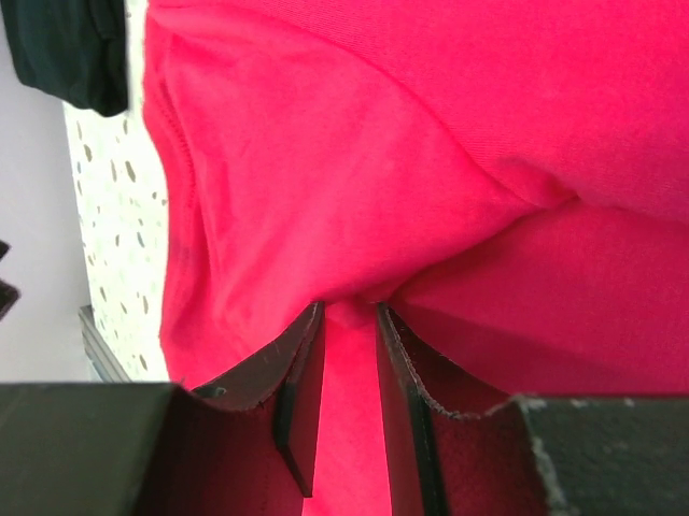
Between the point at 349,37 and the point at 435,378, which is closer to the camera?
the point at 435,378

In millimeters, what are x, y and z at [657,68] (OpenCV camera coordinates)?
(62, -40, 85)

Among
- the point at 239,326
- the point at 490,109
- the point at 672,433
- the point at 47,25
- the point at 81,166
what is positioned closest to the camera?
the point at 672,433

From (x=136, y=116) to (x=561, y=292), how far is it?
0.30 meters

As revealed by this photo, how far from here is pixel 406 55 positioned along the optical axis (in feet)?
0.39

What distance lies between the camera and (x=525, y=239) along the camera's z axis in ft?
0.37

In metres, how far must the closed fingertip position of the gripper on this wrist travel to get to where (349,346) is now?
0.03

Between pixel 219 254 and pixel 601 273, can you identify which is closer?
pixel 601 273

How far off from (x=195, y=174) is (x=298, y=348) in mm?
166

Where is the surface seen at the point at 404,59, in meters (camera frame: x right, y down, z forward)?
(0.014, -0.058, 0.120)

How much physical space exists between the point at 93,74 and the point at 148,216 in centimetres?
10.3

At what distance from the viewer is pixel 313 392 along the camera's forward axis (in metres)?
0.12

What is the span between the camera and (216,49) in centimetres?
18.6

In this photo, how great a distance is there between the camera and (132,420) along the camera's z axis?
32mm

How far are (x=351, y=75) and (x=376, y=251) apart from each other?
0.06 metres

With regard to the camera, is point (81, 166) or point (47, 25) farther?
point (81, 166)

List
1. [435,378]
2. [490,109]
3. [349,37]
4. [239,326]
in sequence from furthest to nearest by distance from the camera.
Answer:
[239,326]
[349,37]
[490,109]
[435,378]

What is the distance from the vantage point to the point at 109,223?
0.40 meters

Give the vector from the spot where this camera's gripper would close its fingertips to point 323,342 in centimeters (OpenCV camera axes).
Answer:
(-0.8, 0.8, -0.8)

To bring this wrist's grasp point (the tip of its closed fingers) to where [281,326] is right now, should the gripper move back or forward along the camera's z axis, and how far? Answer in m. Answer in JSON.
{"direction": "forward", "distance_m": 0.021}

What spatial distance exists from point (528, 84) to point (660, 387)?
7.8 cm

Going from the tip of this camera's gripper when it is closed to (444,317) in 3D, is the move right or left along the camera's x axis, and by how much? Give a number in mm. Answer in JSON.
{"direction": "right", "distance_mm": 31}

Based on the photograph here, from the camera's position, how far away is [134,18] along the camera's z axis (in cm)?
26.8

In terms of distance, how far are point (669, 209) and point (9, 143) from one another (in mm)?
573

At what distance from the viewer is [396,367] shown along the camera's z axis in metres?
0.09

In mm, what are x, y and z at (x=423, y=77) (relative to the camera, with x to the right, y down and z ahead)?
(19, -51, 116)

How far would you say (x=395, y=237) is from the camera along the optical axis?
4.88 inches
